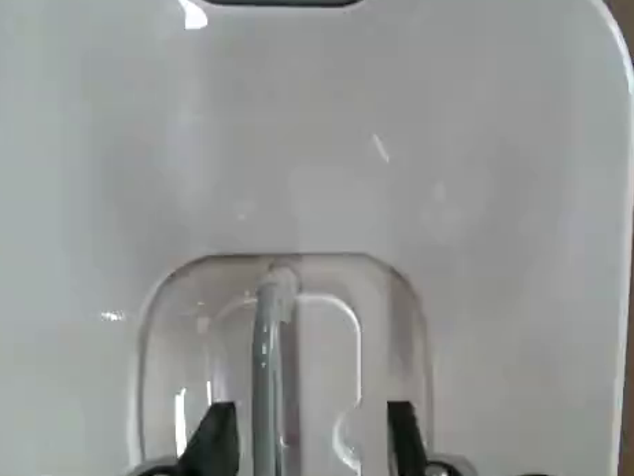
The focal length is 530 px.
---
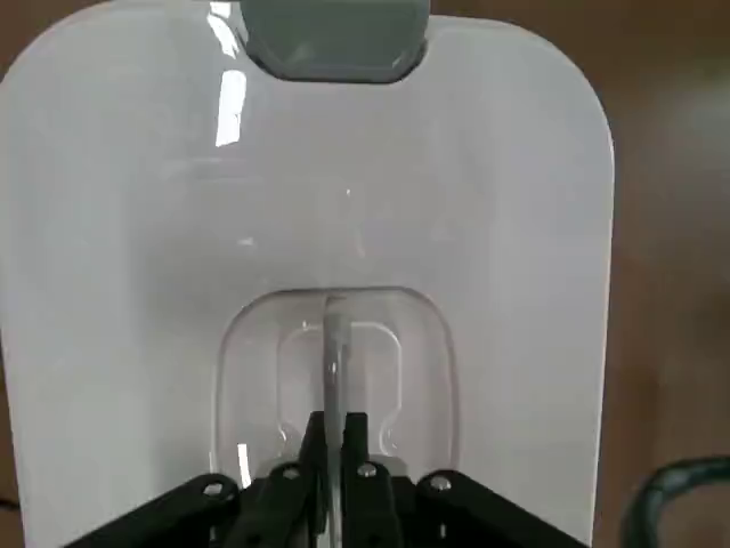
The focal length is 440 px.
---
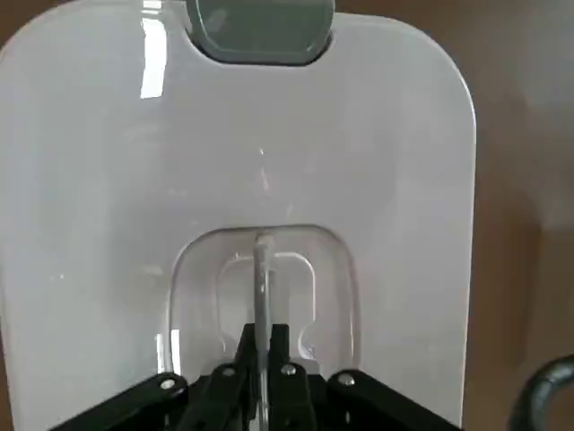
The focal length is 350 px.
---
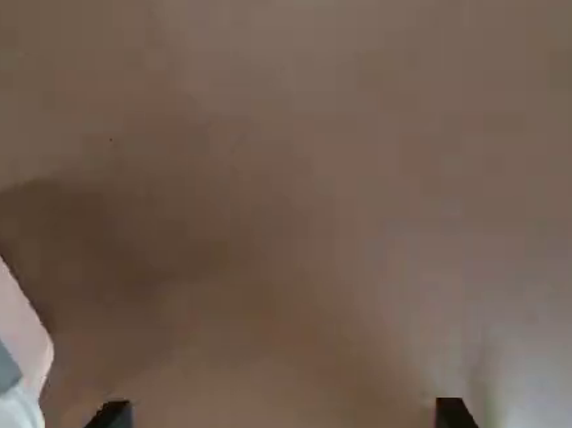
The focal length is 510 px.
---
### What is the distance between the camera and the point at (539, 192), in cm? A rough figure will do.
55 centimetres

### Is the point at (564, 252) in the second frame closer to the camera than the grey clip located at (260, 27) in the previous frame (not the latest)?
no

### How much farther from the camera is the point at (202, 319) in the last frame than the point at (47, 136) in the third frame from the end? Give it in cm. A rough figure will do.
43 centimetres

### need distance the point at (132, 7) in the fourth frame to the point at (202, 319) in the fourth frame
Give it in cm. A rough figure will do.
32 centimetres

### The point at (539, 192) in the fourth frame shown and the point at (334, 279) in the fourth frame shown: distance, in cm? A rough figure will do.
25 centimetres

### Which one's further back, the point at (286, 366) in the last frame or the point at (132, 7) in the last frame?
the point at (286, 366) in the last frame

